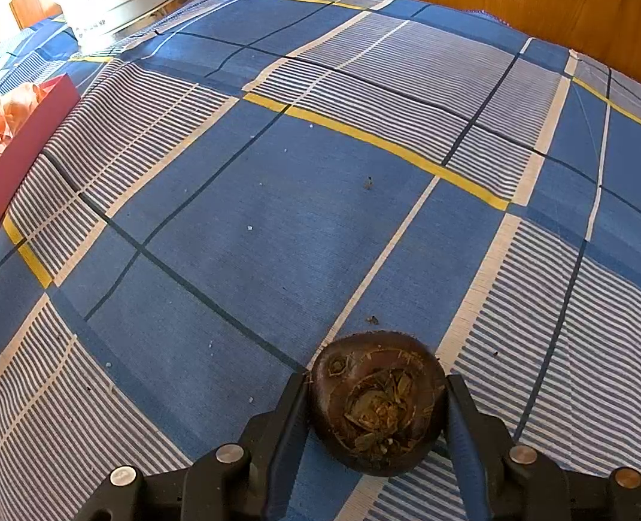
Need the farther of the blue checked cloth at (x=383, y=138) and the dark brown round fruit at (x=377, y=401) from the camera. Answer in a sentence.
The blue checked cloth is farther.
Say whether the surface at (x=330, y=45) is located less than 40 centimetres from the camera that shot this.
Yes.
Work out whether the surface at (x=524, y=88) or the surface at (x=601, y=175) is the more distant one. Tell me briefly.
Probably the surface at (x=524, y=88).
Assess if the surface at (x=433, y=63) is at a larger distance from the camera than the surface at (x=615, y=196).
Yes.
What's the distance to the surface at (x=268, y=323) from the camera position in cm? No need to be exact. Tell me briefly.
Around 14 centimetres.
what is distance of the surface at (x=242, y=98) to the camera
Answer in cm. No need to be exact. Answer in a sentence.
It's roughly 21 centimetres from the lens.
